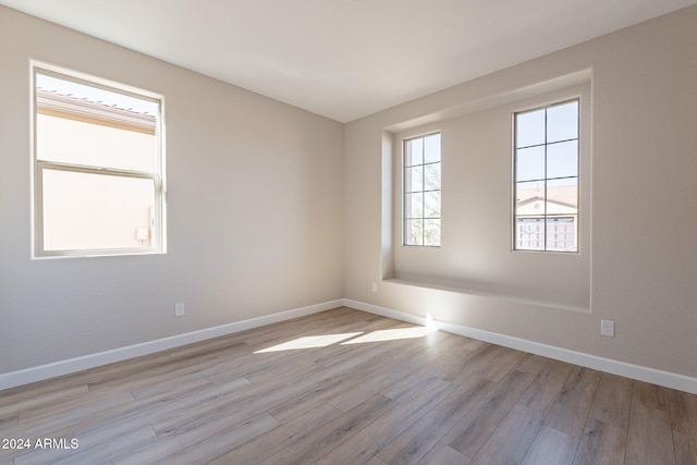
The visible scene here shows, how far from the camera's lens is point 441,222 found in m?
3.95

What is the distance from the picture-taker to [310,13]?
2338 millimetres

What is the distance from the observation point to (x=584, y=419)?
6.23ft

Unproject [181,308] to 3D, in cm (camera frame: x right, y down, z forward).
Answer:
(-171, 78, 312)

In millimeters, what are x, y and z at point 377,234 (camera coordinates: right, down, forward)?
(416, 31, 4383)

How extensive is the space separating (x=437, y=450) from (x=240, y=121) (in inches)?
141

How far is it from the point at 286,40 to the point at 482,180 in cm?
254

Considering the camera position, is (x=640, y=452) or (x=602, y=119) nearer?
(x=640, y=452)

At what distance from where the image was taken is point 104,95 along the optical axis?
2770 millimetres

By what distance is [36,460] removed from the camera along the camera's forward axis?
1.58 metres

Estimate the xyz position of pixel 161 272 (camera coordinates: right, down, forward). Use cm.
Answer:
(-183, 40, 299)

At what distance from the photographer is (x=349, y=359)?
2801mm

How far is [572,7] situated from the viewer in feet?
7.34

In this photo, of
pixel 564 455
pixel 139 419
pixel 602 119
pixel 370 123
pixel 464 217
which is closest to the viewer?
pixel 564 455

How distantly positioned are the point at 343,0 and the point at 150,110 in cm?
215

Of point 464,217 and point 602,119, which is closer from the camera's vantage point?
point 602,119

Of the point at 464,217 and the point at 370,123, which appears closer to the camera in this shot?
the point at 464,217

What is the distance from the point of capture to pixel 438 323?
3.66 meters

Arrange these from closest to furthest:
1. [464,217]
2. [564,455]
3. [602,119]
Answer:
[564,455]
[602,119]
[464,217]

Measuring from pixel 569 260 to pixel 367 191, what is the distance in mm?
2570

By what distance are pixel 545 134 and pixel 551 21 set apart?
1.13 metres

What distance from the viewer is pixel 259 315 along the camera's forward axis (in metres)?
3.77

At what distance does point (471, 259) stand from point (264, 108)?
10.3 ft
